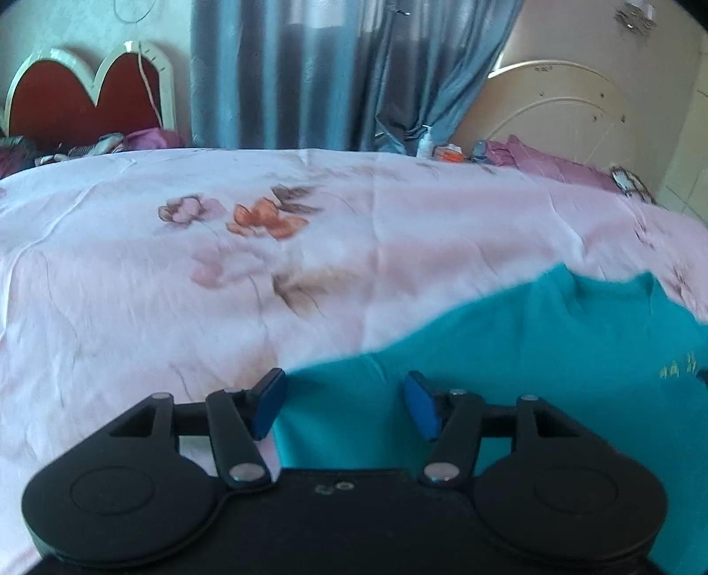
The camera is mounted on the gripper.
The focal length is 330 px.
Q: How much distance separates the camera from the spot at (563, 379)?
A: Close to 16.6 cm.
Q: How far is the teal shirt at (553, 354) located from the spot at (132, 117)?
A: Roughly 157.6 cm in a straight line.
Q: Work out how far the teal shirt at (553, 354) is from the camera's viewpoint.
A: Around 18.0 cm.
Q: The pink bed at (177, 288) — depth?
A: It's roughly 17.1 cm from the lens.
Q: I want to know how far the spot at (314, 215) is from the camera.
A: Roughly 23.4 cm.
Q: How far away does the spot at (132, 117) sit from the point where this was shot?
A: Somewhere near 102.7 cm.
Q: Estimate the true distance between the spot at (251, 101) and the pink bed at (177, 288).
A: Roughly 124.7 cm in a straight line.
